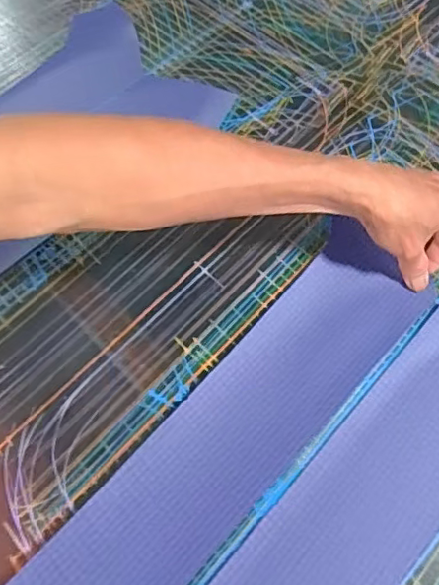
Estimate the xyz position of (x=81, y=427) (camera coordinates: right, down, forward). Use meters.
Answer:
(-0.101, 0.098, 0.490)

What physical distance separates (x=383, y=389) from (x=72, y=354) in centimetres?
25.7

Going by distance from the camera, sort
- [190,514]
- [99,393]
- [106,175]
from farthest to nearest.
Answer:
[99,393], [190,514], [106,175]

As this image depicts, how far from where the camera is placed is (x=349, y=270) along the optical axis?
492 millimetres

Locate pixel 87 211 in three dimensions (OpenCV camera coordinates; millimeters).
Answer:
(-75, -51, 347)

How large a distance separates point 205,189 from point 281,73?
0.980ft

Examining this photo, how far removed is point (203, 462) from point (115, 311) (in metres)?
0.148

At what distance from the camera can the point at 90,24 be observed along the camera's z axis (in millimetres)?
642

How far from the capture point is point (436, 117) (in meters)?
0.536

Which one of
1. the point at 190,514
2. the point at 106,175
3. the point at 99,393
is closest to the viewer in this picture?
the point at 106,175

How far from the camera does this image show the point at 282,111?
1.862 feet

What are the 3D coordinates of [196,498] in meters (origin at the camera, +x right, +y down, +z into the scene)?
(-0.011, 0.141, 0.452)

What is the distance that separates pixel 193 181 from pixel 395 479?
0.263m

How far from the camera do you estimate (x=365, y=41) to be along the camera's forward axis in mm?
588

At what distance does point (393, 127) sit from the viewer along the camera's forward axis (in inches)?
21.25

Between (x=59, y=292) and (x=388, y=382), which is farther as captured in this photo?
(x=59, y=292)

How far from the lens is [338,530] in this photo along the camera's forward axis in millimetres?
433

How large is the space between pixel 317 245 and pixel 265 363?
0.114 metres

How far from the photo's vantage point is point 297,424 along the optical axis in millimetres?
460

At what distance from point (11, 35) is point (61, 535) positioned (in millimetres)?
535

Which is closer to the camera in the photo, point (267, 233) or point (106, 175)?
point (106, 175)

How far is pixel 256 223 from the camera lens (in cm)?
52.6
